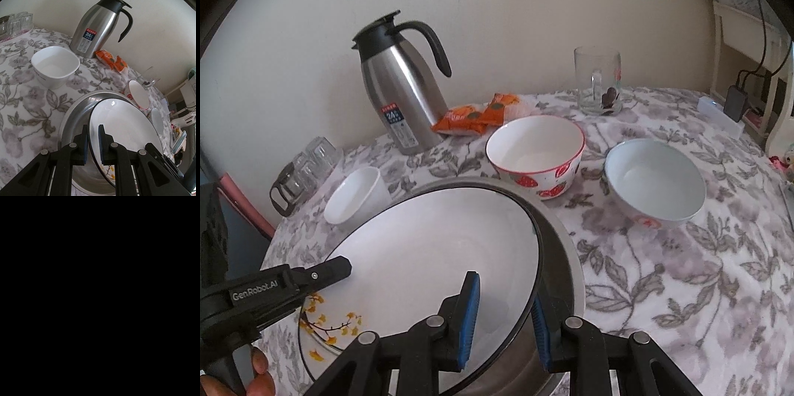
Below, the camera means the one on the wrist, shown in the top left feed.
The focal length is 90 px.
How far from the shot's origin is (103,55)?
0.34m

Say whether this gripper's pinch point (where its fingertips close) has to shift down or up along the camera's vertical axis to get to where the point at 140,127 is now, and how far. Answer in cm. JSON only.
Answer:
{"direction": "down", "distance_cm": 2.4}

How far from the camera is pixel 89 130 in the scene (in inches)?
3.92

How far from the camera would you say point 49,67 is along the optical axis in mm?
233

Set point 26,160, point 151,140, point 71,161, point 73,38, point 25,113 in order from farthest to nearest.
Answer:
point 73,38
point 151,140
point 25,113
point 26,160
point 71,161

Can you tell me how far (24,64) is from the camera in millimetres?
195

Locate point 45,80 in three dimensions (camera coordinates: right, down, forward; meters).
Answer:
(-0.113, -0.039, 0.173)

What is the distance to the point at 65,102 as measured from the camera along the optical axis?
0.694 feet

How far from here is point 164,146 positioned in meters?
0.34

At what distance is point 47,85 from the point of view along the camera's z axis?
19.0cm

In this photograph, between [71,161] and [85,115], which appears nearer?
[71,161]

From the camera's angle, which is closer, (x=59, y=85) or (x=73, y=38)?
(x=59, y=85)

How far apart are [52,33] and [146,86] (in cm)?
54.5

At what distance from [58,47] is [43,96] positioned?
0.14m

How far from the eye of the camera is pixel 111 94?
0.680 ft

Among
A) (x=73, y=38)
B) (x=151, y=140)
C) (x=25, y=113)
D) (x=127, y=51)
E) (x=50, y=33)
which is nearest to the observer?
(x=25, y=113)

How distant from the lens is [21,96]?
0.16 meters

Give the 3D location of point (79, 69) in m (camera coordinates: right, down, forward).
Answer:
(-0.058, -0.095, 0.288)

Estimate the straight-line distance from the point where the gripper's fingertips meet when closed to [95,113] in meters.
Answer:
0.03

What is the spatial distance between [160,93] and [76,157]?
2.418 feet

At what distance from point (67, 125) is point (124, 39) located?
482 mm

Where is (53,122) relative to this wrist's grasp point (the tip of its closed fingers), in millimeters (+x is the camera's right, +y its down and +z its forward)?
(-86, 8, 49)

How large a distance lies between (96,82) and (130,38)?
335mm

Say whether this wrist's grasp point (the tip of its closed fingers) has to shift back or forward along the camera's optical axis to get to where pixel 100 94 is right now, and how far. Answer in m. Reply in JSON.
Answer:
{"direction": "forward", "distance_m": 0.063}

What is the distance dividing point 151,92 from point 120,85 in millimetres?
287

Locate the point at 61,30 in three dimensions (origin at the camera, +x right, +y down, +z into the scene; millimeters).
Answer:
(-184, -360, 360)

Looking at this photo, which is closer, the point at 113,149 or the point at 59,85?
the point at 113,149
